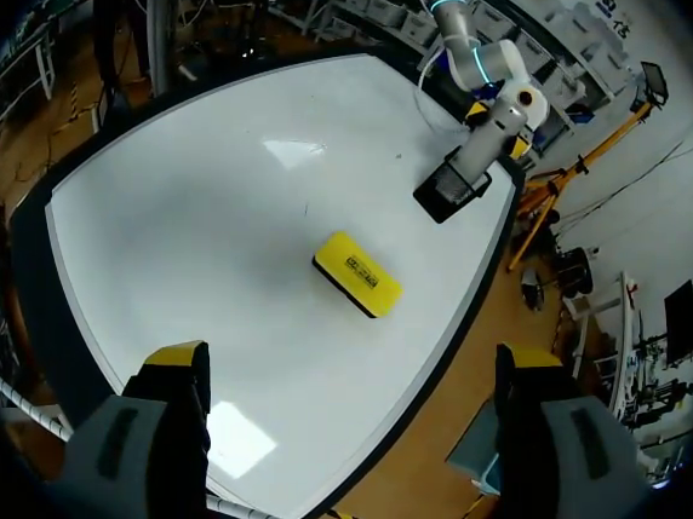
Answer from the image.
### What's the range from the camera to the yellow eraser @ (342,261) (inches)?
11.6 in.

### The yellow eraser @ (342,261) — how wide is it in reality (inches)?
I'd put it at 2.1 in.

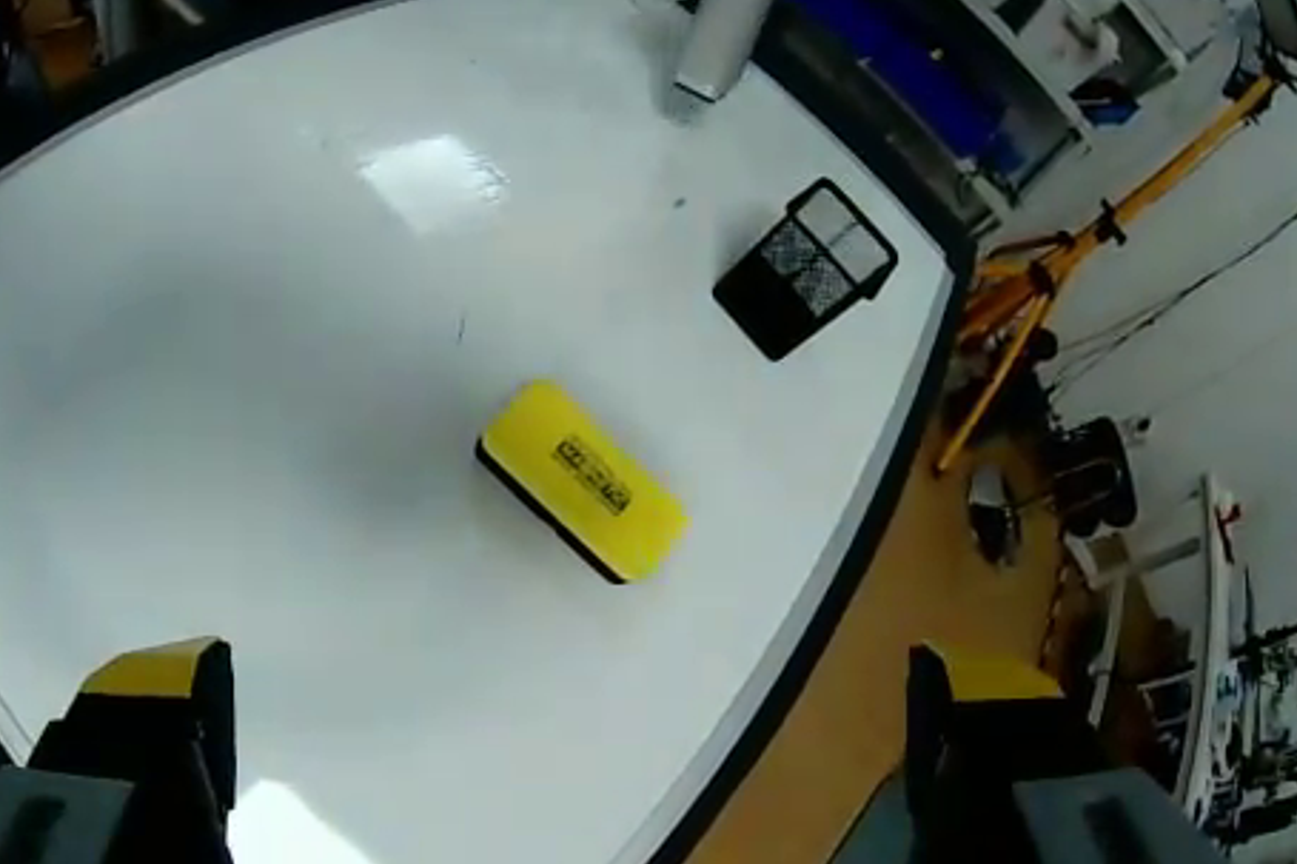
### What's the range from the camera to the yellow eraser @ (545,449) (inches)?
11.6 in.

